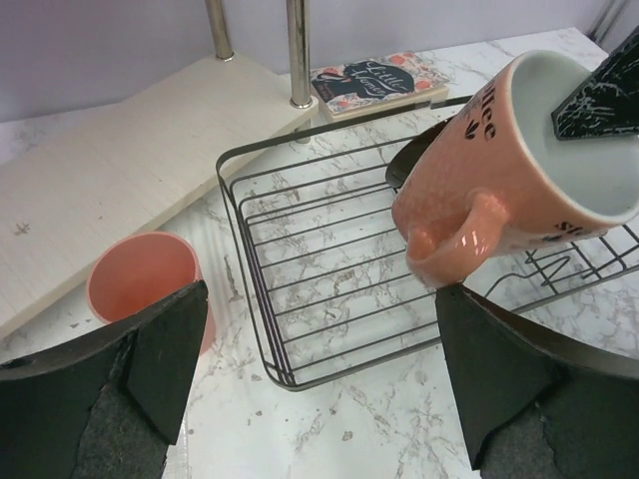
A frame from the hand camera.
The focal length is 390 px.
Suppose the salmon-pink tumbler moved straight down the image without any sideways drift. Would it end up in the left half of the frame?
Answer:
yes
To get the salmon-pink tumbler sharp after focusing on the unloaded pink mug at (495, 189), would the focus have to move closer in?
Answer:
no
A shout from the camera bounces off each object. Which of the unloaded pink mug or the salmon-pink tumbler sends its echo back quicker?
Answer:
the unloaded pink mug
With only rightward moves allowed in the camera's view, which of the salmon-pink tumbler or the unloaded pink mug should be moved to close the gap between them?
Answer:
the salmon-pink tumbler
If the unloaded pink mug were pushed sideways toward the image's nearest edge, would it go right or left?
Answer:
right
